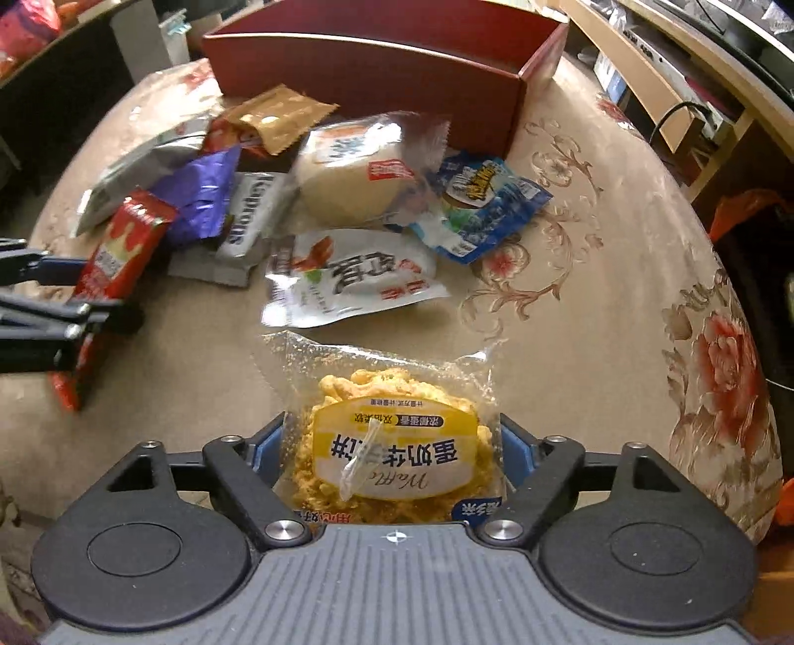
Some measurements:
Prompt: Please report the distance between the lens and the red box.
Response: 181 mm.

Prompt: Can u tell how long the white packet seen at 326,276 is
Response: 85 mm.

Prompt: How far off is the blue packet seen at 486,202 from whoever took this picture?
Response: 202 mm.

